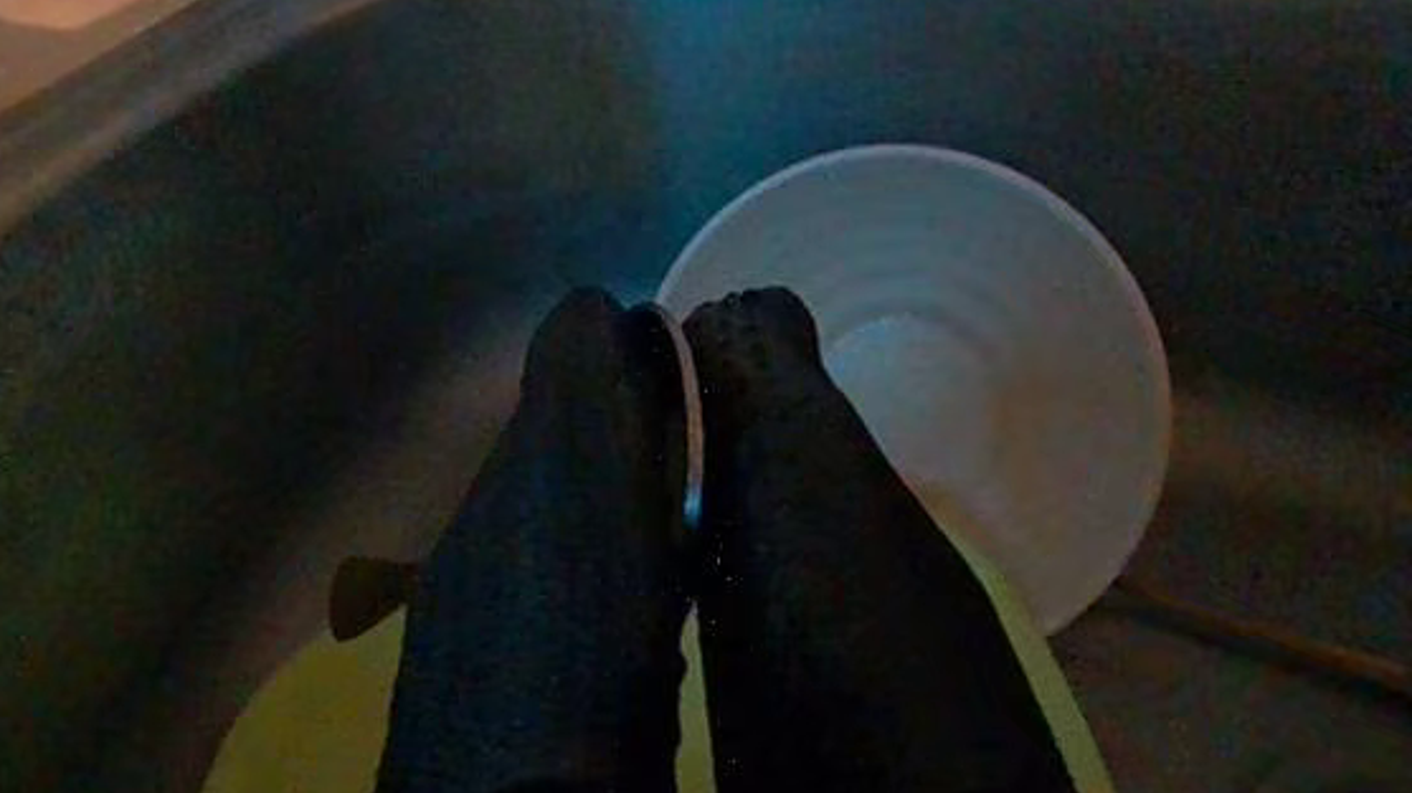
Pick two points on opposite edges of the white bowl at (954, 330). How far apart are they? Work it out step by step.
Real span ≈ 15.6 cm
Endpoints: (773, 176), (1155, 501)
Apparent span = √((1155 − 773)² + (501 − 176)²) = 502 px
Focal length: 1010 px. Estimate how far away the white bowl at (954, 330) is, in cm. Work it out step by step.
Depth = focal length × real span ÷ apparent span = 1010 × 15.6 ÷ 502 = 31.4 cm
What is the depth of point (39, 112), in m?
0.27
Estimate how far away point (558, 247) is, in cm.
40.9
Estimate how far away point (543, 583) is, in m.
0.06
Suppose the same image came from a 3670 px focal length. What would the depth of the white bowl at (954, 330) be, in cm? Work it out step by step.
Depth = focal length × real span ÷ apparent span = 3670 × 15.6 ÷ 502 = 114.0 cm
